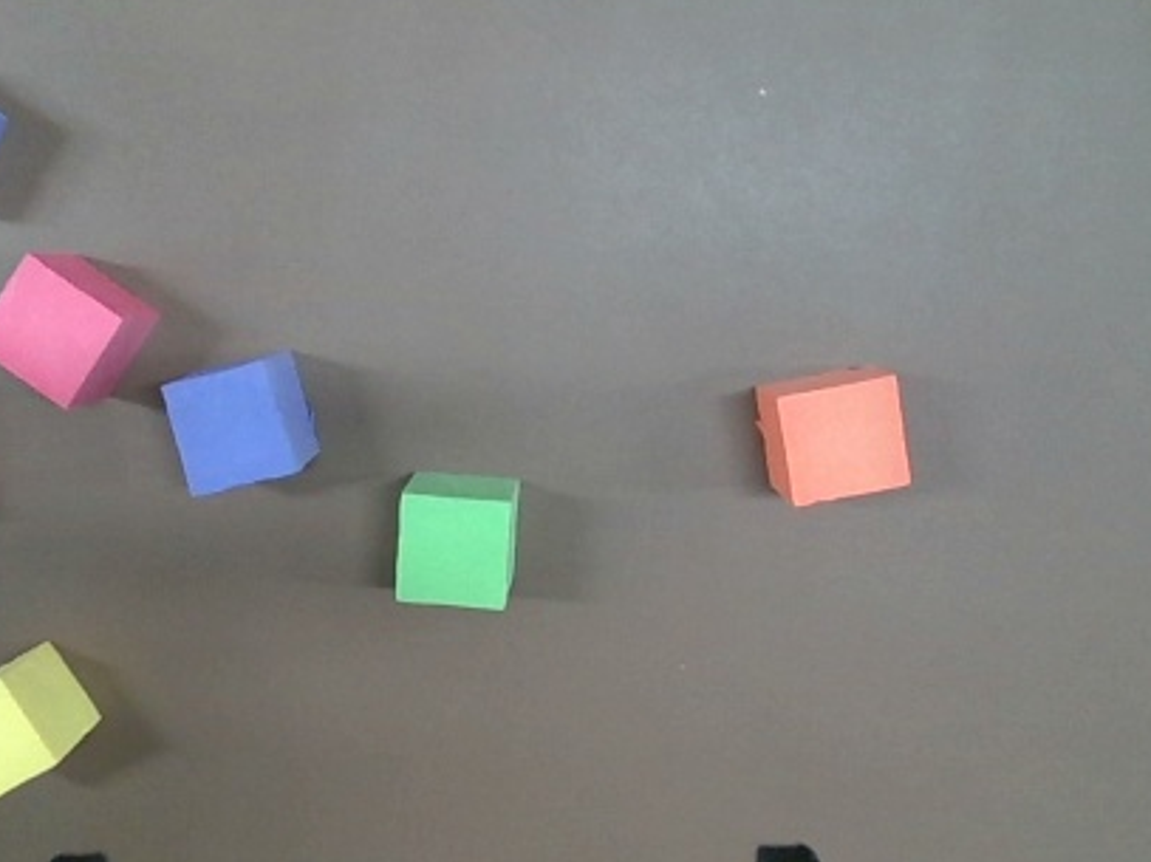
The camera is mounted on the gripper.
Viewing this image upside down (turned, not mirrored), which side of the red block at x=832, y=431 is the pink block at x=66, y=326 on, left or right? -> Right.
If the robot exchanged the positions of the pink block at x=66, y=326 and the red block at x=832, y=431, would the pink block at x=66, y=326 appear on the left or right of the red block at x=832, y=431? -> Right.
